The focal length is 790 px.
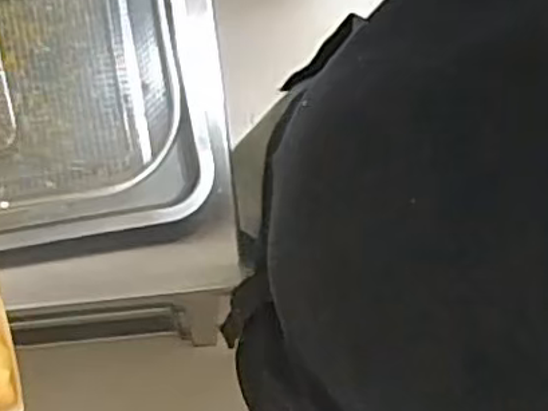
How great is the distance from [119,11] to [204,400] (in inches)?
32.61

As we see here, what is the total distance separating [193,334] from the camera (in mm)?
1289

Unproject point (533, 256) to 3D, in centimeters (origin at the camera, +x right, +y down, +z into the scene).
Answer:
(12.2, 2.5, 38.6)

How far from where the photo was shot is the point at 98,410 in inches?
50.76

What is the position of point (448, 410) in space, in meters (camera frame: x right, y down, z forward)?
(0.082, 0.097, 0.379)

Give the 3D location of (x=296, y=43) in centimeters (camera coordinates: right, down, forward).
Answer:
(3.8, -28.9, 144.8)

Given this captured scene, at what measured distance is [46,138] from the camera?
66.5 cm

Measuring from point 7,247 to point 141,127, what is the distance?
0.15 meters

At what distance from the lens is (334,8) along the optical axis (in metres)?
1.48

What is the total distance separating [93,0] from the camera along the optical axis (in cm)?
69.0

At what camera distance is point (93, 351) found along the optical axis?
1320mm

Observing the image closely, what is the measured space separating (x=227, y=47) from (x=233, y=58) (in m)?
0.02

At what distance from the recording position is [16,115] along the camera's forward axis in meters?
0.67

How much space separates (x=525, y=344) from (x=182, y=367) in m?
1.05

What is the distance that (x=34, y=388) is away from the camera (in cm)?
126.3

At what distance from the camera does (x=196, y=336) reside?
1.29 m

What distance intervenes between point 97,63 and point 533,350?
1.476ft
